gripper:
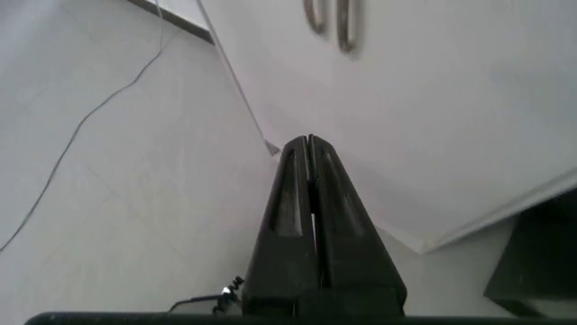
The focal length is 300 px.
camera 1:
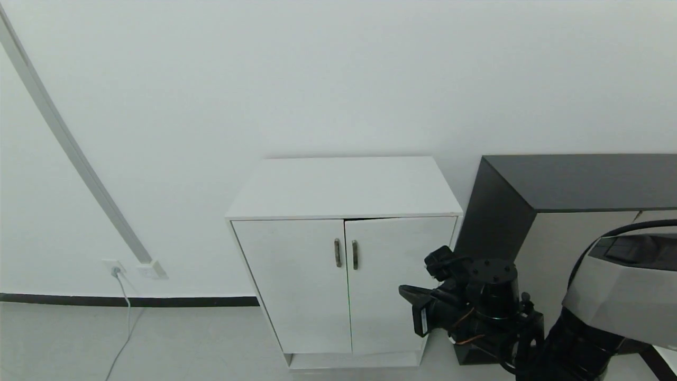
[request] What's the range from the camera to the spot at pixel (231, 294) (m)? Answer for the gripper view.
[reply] The camera is separated from the spot at pixel (231, 294) by 0.865 metres.
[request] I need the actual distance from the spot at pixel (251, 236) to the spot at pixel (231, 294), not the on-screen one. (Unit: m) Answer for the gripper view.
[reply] The Euclidean distance from the spot at pixel (251, 236) to the spot at pixel (231, 294) measures 0.179 metres.
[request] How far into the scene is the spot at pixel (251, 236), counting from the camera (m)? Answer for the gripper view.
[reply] From the look of it, the spot at pixel (251, 236) is 0.934 metres from the camera.
